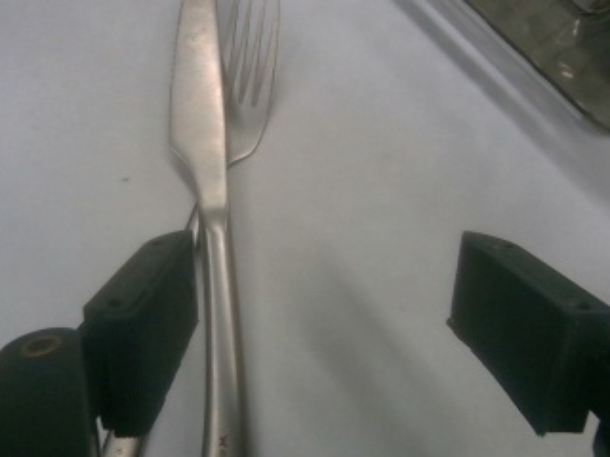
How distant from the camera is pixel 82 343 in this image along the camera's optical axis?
6.4 cm

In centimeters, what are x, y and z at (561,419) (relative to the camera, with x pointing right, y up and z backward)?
(4.4, -3.3, -7.2)

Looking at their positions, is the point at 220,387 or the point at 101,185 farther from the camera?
the point at 101,185

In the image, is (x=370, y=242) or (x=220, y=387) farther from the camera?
(x=370, y=242)

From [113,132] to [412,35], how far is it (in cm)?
13.3

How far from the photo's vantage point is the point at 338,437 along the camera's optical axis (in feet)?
0.444

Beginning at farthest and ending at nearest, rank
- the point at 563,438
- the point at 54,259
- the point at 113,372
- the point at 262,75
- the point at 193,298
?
the point at 262,75
the point at 54,259
the point at 563,438
the point at 193,298
the point at 113,372

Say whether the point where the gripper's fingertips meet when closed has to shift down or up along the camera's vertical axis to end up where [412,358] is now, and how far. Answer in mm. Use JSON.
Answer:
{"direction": "down", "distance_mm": 38}

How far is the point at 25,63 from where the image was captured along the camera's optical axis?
0.174 metres

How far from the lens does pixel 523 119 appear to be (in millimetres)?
170

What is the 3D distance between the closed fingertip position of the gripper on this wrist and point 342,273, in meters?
0.040

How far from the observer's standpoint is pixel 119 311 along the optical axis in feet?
0.214

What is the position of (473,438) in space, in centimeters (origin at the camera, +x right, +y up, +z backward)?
(5.5, -6.8, -13.6)

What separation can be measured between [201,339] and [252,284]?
0.085 feet

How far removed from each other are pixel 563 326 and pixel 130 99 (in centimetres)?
16.8

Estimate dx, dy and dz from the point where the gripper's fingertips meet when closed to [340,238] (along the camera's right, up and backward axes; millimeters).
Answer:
(9, 3, -42)

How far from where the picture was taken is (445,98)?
0.565ft

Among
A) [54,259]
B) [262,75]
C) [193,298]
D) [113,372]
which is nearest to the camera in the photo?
[113,372]

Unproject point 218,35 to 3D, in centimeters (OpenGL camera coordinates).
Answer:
(-3.5, 7.7, -16.3)

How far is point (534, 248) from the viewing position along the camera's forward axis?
6.10 inches

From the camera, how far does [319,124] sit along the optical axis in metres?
0.168

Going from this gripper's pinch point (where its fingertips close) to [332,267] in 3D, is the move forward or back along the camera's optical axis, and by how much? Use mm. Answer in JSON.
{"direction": "forward", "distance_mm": 39}

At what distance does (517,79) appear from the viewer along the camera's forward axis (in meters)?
0.175

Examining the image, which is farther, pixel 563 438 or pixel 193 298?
pixel 563 438

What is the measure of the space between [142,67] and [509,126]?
0.155m

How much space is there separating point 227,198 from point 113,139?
57mm

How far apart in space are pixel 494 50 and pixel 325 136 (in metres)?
0.084
